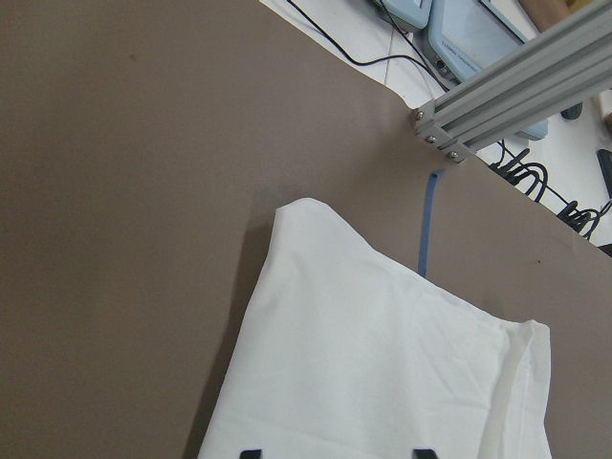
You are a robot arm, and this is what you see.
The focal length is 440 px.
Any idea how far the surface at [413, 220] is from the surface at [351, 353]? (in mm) Approximately 144 millimetres.
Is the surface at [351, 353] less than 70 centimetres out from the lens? Yes.
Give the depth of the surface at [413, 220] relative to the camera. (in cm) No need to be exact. Approximately 40 centimetres.
